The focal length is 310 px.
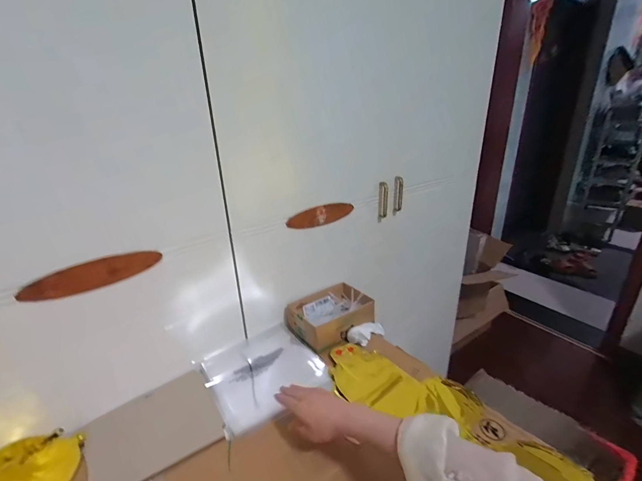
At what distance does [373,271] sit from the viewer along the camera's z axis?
1.474 m

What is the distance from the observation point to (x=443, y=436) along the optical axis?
0.367m

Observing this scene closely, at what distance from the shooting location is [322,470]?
47.4 centimetres

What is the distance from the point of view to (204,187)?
0.677m

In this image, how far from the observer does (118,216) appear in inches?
24.56

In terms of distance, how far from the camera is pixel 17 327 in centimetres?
49.4

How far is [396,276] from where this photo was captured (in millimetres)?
1472

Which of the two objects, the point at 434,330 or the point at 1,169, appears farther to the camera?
the point at 434,330

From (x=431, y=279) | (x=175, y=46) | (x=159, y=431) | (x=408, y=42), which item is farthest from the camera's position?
(x=431, y=279)

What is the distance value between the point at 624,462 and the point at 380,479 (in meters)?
0.747

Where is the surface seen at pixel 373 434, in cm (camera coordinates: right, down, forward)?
(6.9, 25.8, 41.6)

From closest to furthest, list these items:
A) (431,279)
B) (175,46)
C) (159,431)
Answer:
(159,431), (175,46), (431,279)

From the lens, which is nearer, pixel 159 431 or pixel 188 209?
pixel 159 431

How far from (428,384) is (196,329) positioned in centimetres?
48.4

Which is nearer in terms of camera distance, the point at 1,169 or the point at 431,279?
the point at 1,169

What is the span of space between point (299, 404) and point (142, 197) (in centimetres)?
50.5

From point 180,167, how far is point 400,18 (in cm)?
49.1

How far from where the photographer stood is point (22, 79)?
1.795 feet

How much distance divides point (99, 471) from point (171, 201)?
478 millimetres

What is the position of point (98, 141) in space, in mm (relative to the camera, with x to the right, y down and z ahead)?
(-433, -193, 610)

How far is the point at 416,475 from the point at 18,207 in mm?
723

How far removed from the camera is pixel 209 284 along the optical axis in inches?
26.72

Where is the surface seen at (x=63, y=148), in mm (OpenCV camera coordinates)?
(-479, -171, 583)
